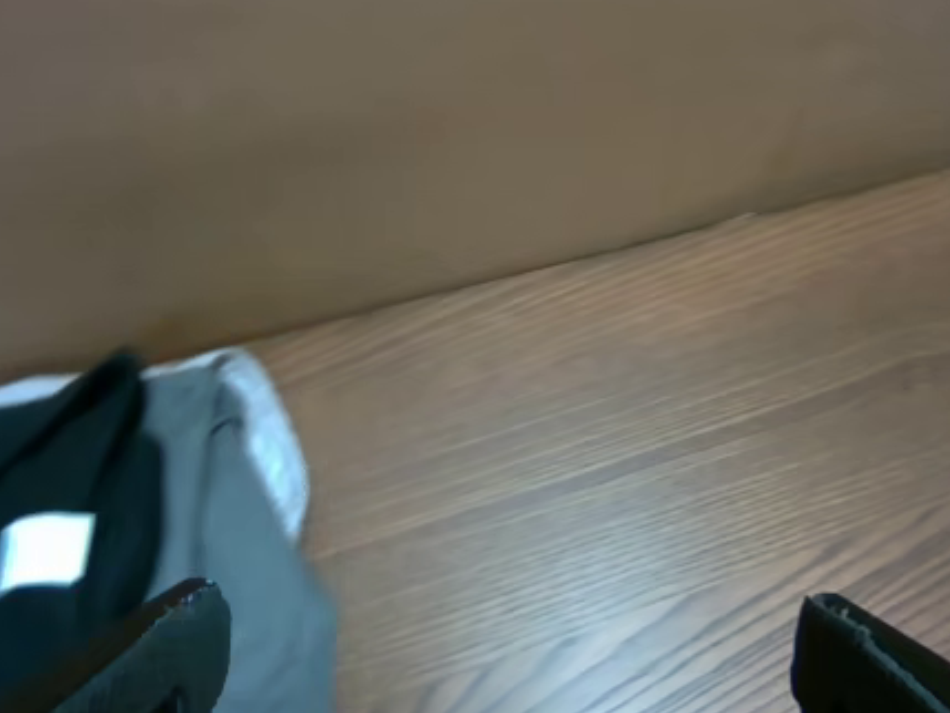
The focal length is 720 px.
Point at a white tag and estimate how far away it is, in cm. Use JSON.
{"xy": [43, 543], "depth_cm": 27.4}
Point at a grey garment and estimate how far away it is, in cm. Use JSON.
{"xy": [226, 543], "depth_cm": 34.7}
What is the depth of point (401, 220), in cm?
45.4
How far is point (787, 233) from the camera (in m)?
0.577
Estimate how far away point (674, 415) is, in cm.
49.1
